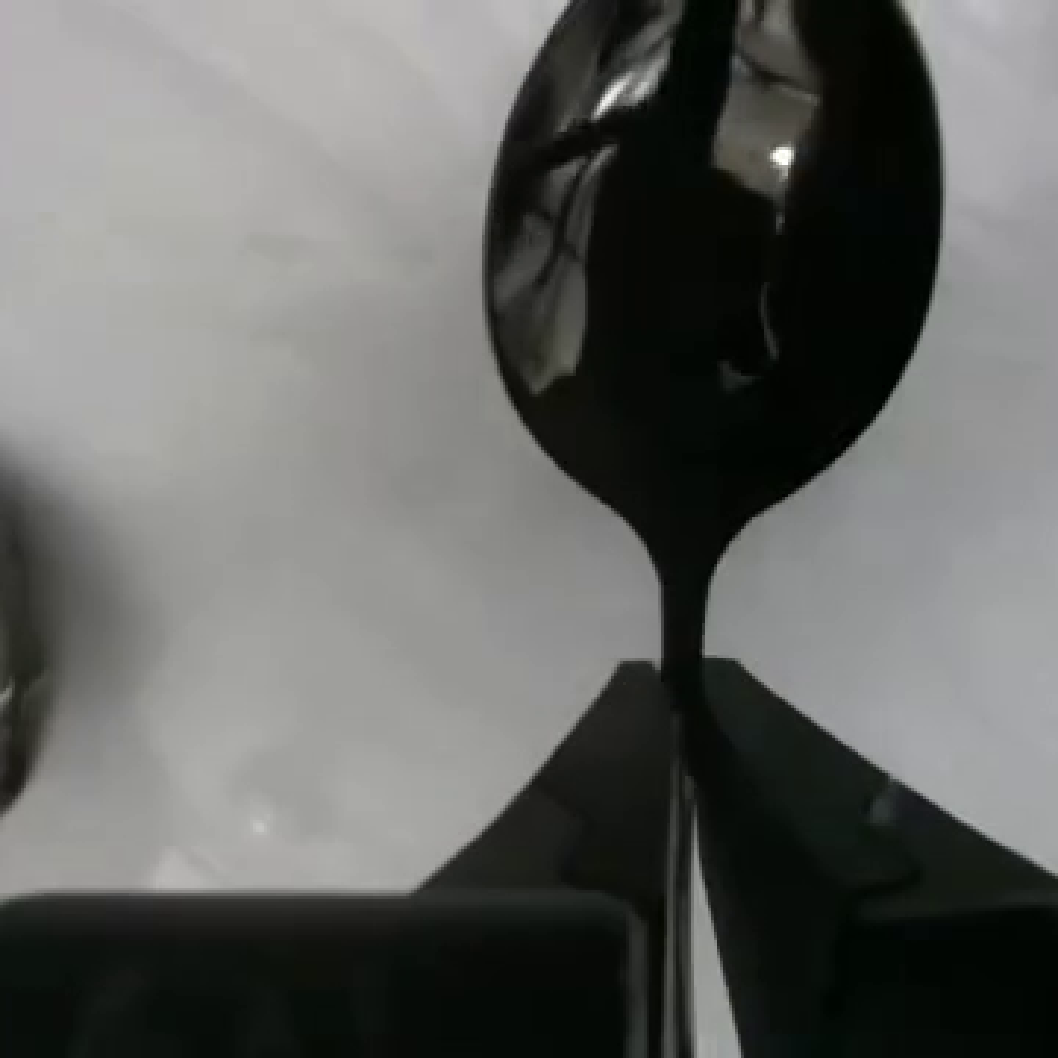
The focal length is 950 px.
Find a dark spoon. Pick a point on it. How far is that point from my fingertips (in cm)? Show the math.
Where the fingertips would meet: at (672, 697), depth: about 10.9 cm
Dark spoon: at (715, 216), depth: about 7.8 cm
Forward = object depth - fingertip depth = 7.8 - 10.9 = -3.1 cm
Right of the fingertips: about 0.1 cm
Down from the fingertips: about -4.5 cm
Distance = sqrt(forward^2 + right^2 + down^2) = sqrt((-3.1)^2 + 0.1^2 + (-4.5)^2) = 5.5 cm
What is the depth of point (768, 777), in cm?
7.6
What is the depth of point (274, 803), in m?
0.158
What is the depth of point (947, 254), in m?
0.114
